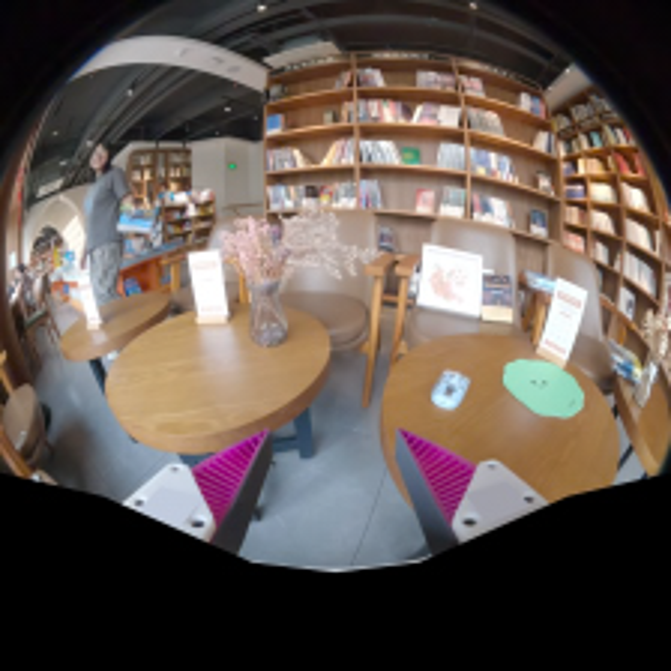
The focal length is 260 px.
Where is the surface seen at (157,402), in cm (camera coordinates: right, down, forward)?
(-33.6, 12.9, 39.7)

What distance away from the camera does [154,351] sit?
0.56 m

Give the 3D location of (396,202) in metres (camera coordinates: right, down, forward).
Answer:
(0.535, -1.158, 2.048)

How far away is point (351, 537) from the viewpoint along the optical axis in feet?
2.05

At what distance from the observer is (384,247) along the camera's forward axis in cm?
202.9

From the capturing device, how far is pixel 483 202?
5.222 ft

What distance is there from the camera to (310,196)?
2058 mm

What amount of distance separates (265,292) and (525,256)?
240.7 cm

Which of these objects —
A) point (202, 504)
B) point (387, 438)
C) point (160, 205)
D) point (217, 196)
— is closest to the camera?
point (202, 504)

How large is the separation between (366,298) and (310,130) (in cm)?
163.4

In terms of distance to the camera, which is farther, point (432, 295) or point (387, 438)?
point (432, 295)

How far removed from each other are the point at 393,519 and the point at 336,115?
268.0cm

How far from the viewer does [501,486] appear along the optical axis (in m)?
0.07

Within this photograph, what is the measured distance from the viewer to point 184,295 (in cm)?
134.3

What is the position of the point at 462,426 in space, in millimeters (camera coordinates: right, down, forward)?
(207, 150, 373)

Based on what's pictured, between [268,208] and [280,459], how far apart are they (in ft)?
6.89

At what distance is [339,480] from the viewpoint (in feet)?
2.71

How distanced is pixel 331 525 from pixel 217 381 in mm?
588

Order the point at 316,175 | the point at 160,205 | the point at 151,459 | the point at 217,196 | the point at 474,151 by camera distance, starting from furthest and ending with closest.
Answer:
the point at 217,196 → the point at 160,205 → the point at 316,175 → the point at 474,151 → the point at 151,459

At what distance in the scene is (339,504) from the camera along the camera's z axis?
0.74m

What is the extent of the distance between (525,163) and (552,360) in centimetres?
216.8

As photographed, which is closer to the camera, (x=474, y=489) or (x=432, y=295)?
(x=474, y=489)

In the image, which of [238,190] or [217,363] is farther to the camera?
[238,190]
